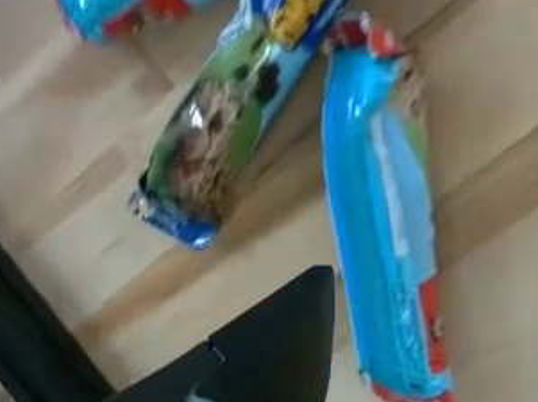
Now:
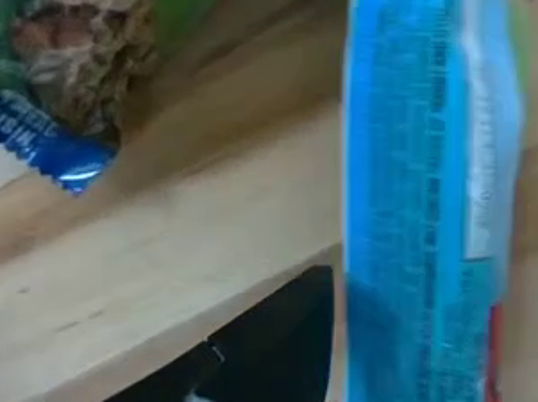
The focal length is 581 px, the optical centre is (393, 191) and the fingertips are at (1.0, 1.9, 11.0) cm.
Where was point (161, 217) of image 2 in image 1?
[245, 262]
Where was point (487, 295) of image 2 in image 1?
[413, 276]
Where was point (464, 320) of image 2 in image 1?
[402, 292]
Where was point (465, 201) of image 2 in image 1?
[389, 225]
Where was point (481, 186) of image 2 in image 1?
[397, 217]
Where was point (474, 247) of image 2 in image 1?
[399, 249]
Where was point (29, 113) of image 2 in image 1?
[174, 212]
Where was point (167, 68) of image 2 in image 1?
[239, 180]
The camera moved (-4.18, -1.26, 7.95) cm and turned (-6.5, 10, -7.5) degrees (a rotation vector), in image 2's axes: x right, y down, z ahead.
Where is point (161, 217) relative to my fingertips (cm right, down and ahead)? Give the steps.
Match in image 1: (245, 262)
Lens distortion: small
Corrected for the turn = (245, 262) rotated by (6.5, -10, 7.5) degrees = (128, 170)
Disparity in y = 170 - 217 = -47 px
Pixels from centre = 170 - 191 = -21 px
Depth = (focal length * move down - pixels from centre * move ahead) / disparity = (581 * (-1.26) - (-21) * 7.95) / (-47) = (-732.06 - (-166.95)) / (-47) = -565.11 / (-47) = 12.0 cm
Right of the camera = (x - centre x) * depth / focal length = (161 - 393) * 12.0 / 581 = -4.8 cm
Down from the camera = (y - centre y) * depth / focal length = (217 - 191) * 12.0 / 581 = 0.5 cm
Offset = (right, down, depth) - fingertips = (-4.8, 0.5, 12.0) - (1.0, 1.9, 11.0) = (-5.8, -1.4, 1.0) cm
If I closed now, would that point be between the fingertips? no
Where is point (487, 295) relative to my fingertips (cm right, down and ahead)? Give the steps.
Match in image 1: (413, 276)
Lens distortion: small
Corrected for the turn = (413, 276) rotated by (6.5, -10, 7.5) degrees = (305, 205)
Disparity in x = 305 - 487 = -182 px
Pixels from centre = 305 - 393 = -88 px
Depth = (focal length * move right - pixels from centre * move ahead) / disparity = (581 * (-4.18) - (-88) * 7.95) / (-182) = (-2428.58 - (-699.6)) / (-182) = -1728.98 / (-182) = 9.5 cm
Right of the camera = (x - centre x) * depth / focal length = (487 - 393) * 9.5 / 581 = 1.5 cm
Down from the camera = (y - centre y) * depth / focal length = (295 - 191) * 9.5 / 581 = 1.7 cm
Offset = (right, down, depth) - fingertips = (1.5, 1.7, 9.5) - (1.0, 1.9, 11.0) = (0.5, -0.2, -1.5) cm
If I closed now, would that point be between the fingertips? yes
